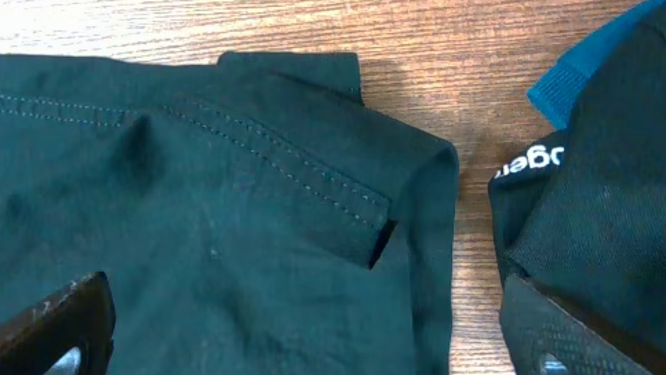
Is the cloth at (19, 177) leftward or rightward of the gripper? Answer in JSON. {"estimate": "left"}
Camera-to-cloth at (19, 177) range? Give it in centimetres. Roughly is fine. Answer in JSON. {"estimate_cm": 19}
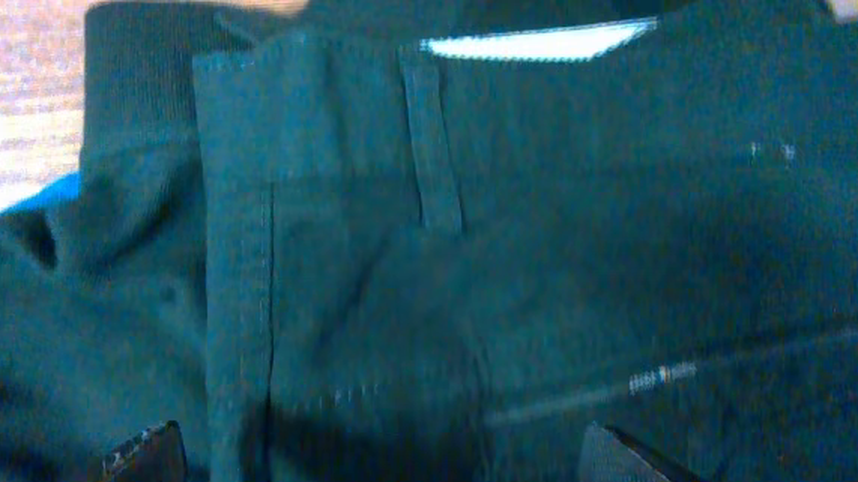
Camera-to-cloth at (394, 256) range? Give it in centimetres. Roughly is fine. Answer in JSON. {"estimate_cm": 13}
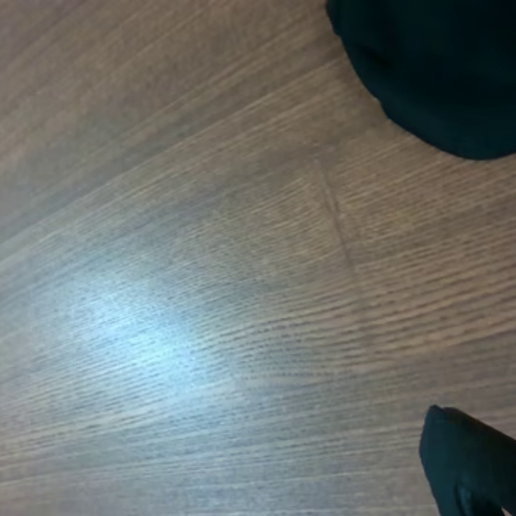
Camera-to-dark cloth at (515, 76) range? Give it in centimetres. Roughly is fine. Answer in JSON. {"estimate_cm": 17}
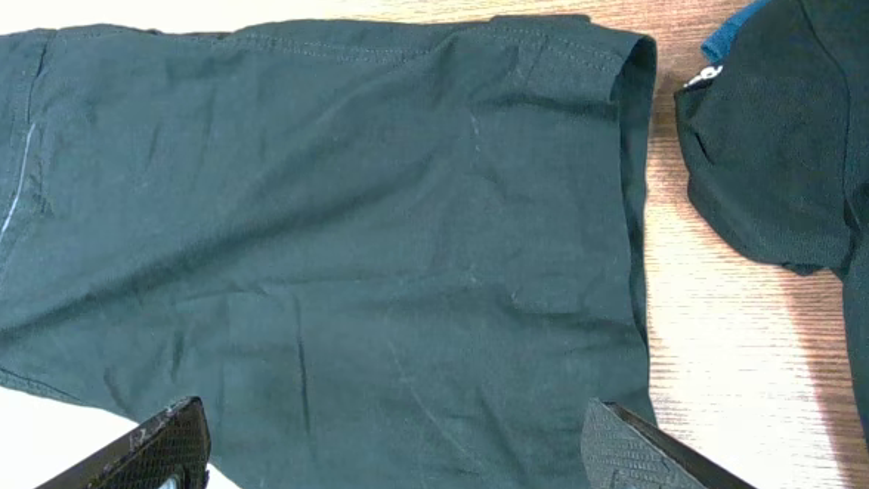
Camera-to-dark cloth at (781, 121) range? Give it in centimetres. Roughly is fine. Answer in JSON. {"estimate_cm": 24}
